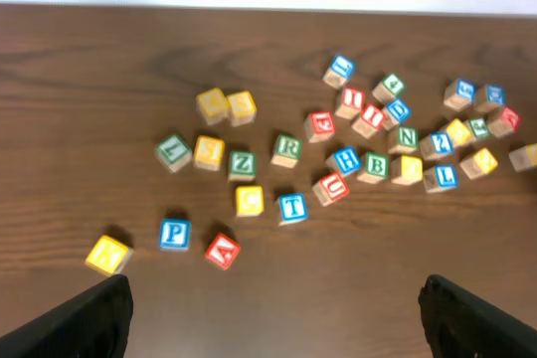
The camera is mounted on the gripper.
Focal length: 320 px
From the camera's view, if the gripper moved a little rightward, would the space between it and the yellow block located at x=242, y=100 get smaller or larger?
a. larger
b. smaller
a
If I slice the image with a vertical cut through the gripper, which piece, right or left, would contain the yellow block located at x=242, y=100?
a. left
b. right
a
